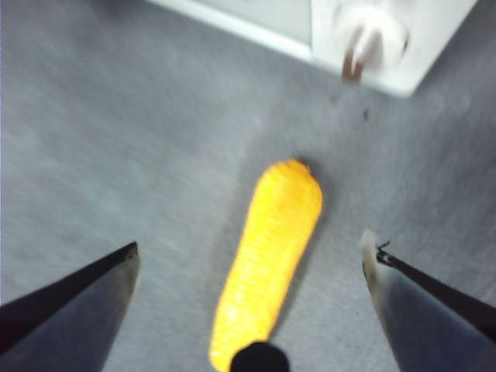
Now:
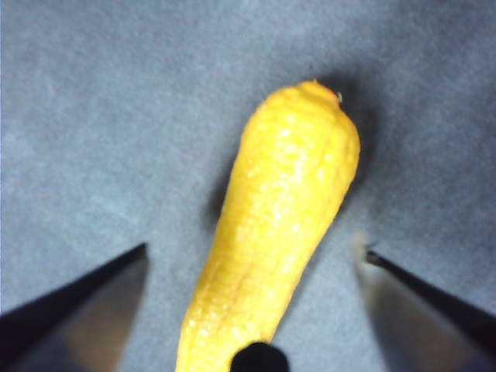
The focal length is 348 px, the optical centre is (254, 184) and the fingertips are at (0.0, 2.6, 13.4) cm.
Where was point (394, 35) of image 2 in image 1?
[340, 138]
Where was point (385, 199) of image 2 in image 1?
[344, 230]
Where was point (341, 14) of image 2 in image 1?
[309, 128]
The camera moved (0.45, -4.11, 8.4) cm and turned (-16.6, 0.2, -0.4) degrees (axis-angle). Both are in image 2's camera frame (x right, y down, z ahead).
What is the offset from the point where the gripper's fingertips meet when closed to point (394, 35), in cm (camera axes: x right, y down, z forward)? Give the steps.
Match in image 1: (340, 138)
Lens distortion: small
With the camera's turn undone = (340, 138) rotated by (16.6, -0.2, 0.4) degrees = (347, 29)
Shift in x = 347 - 394 = -47 px
Pixels from centre = 347 - 254 = 93 px
Depth = (focal length * move right - pixels from centre * move ahead) / shift = (348 * 0.45 - 93 * 8.4) / (-47) = (156.6 - 781.2) / (-47) = -624.6 / (-47) = 13.3 cm
Right of the camera = (x - centre x) * depth / focal length = (394 - 254) * 13.3 / 348 = 5.4 cm
Down from the camera = (y - centre y) * depth / focal length = (35 - 184) * 13.3 / 348 = -5.7 cm
From the fingertips = (right, down, depth) - fingertips = (5.4, -5.7, 13.3) - (0.0, 2.6, 13.4) = (5.4, -8.3, -0.1) cm
Between the fingers? no
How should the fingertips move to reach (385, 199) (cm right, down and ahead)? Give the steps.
Match in image 1: (344, 230)
Lens distortion: small
With the camera's turn undone = (344, 230) rotated by (16.6, -0.2, 0.4) degrees = (343, 129)
Shift in y = 129 - 199 = -70 px
Pixels from centre = 129 - 184 = -55 px
Depth = (focal length * move down - pixels from centre * move ahead) / shift = (348 * (-4.11) - (-55) * 8.4) / (-70) = (-1430.28 - (-462)) / (-70) = -968.28 / (-70) = 13.8 cm
Right of the camera = (x - centre x) * depth / focal length = (385 - 254) * 13.8 / 348 = 5.2 cm
Down from the camera = (y - centre y) * depth / focal length = (199 - 184) * 13.8 / 348 = 0.6 cm
From the fingertips = (right, down, depth) - fingertips = (5.2, 0.6, 13.8) - (0.0, 2.6, 13.4) = (5.2, -2.0, 0.4) cm
Between the fingers? no
